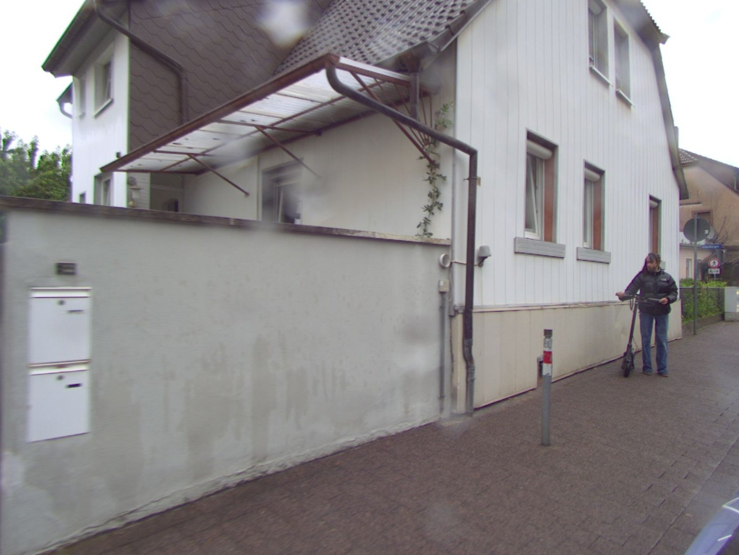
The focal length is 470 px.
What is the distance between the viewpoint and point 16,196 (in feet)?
63.5

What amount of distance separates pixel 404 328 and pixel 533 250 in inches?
93.5

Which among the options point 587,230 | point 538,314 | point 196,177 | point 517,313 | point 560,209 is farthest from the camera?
point 196,177

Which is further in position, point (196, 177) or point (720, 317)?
point (720, 317)

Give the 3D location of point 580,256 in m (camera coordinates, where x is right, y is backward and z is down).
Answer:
(3.04, -6.83, -0.29)

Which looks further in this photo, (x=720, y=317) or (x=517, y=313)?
(x=720, y=317)

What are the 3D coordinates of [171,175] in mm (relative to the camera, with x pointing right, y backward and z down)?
(-3925, -9229, -1948)

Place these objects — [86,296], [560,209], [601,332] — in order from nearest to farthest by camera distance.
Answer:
[86,296] → [560,209] → [601,332]

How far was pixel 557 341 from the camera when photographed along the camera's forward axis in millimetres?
6173

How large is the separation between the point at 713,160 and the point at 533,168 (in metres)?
35.8

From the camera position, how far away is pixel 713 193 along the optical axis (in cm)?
3266

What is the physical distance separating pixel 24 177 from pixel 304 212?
2007 cm

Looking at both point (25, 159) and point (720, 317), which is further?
point (25, 159)

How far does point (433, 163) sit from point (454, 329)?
1.62m

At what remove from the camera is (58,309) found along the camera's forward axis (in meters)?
2.56

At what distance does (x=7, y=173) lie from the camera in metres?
19.6

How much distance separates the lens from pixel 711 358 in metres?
8.39

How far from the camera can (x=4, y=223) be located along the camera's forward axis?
18405 millimetres

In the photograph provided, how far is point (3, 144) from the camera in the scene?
19.4m

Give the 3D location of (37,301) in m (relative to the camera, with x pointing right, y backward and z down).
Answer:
(-1.79, -2.49, 0.12)

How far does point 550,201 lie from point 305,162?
3.35 m

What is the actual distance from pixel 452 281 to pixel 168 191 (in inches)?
284

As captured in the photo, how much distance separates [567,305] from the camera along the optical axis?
6384mm
